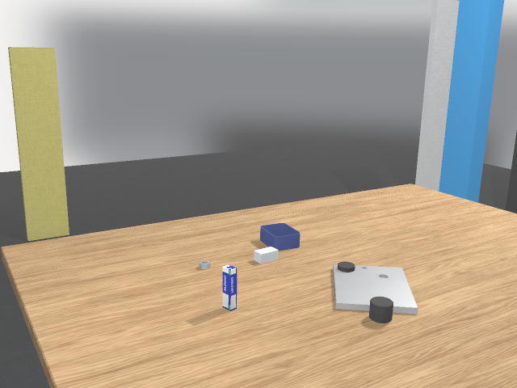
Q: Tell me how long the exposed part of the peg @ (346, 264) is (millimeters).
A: 8 millimetres
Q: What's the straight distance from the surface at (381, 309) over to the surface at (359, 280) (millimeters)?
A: 139 millimetres
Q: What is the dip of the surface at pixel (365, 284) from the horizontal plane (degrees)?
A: 0 degrees
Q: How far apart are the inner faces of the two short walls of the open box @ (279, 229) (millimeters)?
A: 79 millimetres
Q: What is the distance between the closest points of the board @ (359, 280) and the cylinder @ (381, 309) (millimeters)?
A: 4 millimetres
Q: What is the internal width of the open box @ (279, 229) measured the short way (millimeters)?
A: 60 millimetres
